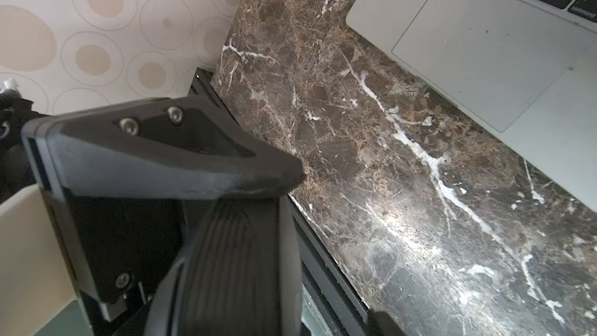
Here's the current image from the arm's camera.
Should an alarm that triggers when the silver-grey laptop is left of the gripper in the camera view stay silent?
Yes
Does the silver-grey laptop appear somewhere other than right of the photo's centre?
No
